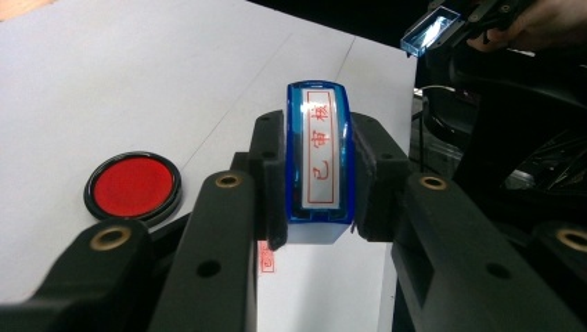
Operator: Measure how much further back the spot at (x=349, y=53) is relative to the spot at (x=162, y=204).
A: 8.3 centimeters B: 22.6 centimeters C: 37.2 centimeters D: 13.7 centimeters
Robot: B
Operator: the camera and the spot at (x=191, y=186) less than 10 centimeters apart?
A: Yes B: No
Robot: B
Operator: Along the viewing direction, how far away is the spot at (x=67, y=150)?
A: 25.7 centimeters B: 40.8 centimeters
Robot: A
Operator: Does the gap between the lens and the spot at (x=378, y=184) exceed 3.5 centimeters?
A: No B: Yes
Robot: B
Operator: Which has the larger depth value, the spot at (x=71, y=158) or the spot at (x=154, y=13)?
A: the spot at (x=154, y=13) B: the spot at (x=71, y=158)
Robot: A
